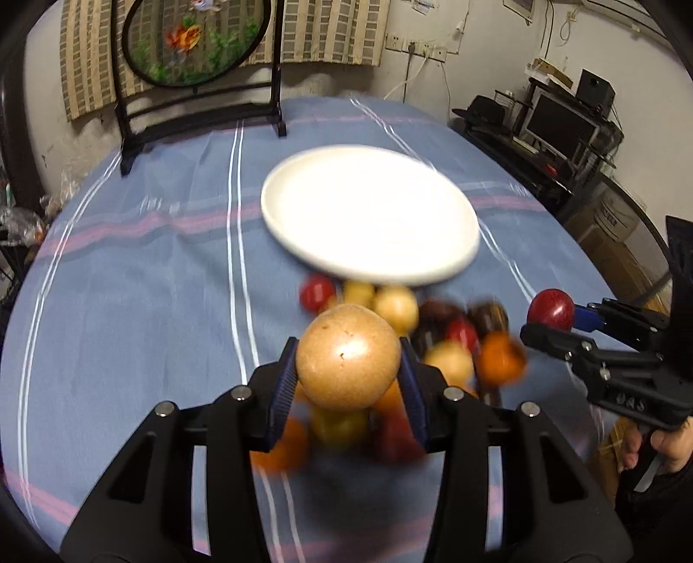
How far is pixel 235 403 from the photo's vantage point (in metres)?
0.07

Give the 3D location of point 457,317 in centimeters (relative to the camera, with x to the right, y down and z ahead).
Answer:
(9.2, 3.5, 20.4)

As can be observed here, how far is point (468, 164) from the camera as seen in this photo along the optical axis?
17.50 inches

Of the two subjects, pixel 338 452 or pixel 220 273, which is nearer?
pixel 338 452

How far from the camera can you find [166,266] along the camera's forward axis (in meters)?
0.22

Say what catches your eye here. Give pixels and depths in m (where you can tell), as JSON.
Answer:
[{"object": "monitor", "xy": [561, 124]}, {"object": "tan pear", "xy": [347, 360], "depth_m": 0.094}, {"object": "blue striped tablecloth", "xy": [130, 282], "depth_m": 0.211}, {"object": "round goldfish screen", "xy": [191, 43]}]

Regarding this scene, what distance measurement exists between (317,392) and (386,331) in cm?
3.7

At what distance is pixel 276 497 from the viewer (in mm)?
124

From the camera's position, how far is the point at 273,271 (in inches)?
9.89

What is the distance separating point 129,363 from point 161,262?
10.9cm

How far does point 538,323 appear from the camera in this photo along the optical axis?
0.449ft

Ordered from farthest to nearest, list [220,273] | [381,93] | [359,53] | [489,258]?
[381,93] > [359,53] > [489,258] > [220,273]

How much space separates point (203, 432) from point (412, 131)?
0.60m

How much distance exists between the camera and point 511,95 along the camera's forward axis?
3.314ft

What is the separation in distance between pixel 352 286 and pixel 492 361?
132 millimetres

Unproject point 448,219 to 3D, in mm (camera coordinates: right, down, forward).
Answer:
(131, -71, 318)

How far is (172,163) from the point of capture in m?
0.37

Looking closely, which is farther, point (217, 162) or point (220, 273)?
point (217, 162)
